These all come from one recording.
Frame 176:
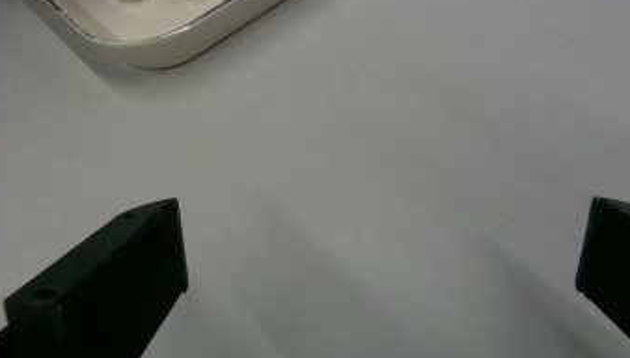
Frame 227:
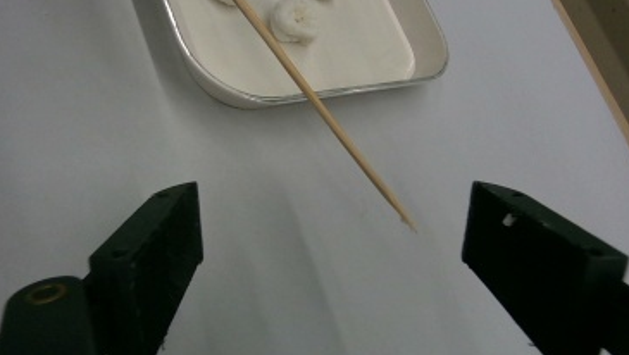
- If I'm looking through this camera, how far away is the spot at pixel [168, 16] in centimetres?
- 12.7 cm
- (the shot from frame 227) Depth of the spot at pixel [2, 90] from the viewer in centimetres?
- 11.0 cm
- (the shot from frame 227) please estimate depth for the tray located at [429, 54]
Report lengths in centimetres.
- 21.1 cm
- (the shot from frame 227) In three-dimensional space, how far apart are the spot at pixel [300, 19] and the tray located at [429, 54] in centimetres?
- 8.1 cm
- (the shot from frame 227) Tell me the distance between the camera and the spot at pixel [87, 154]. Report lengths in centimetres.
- 11.6 cm
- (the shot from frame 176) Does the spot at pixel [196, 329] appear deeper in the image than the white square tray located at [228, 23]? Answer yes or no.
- No
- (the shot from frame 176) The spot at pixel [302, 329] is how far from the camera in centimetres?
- 10.7 cm
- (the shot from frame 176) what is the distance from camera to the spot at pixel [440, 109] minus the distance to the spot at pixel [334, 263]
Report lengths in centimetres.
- 2.6 cm
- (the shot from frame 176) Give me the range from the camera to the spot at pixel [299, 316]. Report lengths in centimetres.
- 10.9 cm
